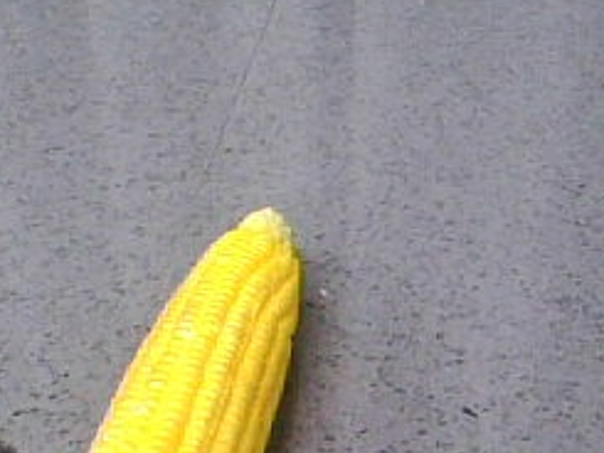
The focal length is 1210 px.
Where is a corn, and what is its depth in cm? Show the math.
Position in the image: (183, 429)
Edge pixels: (115, 395), (267, 447)
Apparent size = sqrt((267 - 115)**2 + (447 - 395)**2) = 161 px
Actual size ~ 4.9 cm
Depth = focal length * actual size / apparent size = 1210 * 4.9 / 161 = 36.8 cm
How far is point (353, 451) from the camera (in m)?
0.406
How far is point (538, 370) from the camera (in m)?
0.439
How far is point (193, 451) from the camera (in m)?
0.345
